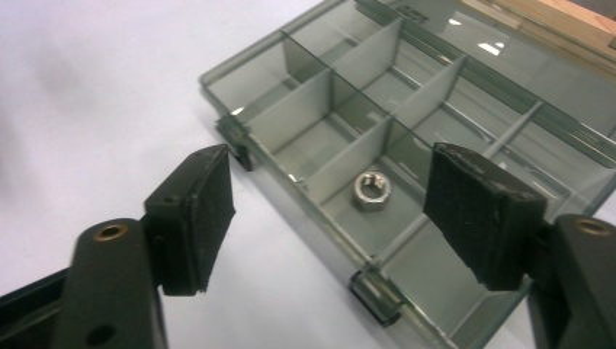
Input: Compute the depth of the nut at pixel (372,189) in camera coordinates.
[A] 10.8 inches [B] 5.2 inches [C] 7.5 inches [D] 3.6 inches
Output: [C] 7.5 inches
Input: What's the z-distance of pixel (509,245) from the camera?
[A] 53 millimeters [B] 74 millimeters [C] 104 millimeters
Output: [B] 74 millimeters
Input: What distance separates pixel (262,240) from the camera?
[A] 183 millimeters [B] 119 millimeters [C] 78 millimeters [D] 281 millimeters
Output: [A] 183 millimeters
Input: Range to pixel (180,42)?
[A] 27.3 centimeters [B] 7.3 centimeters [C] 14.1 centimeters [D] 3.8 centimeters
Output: [A] 27.3 centimeters
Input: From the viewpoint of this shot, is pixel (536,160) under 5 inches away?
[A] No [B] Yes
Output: [A] No
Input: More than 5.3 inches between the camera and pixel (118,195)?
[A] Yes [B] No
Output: [A] Yes
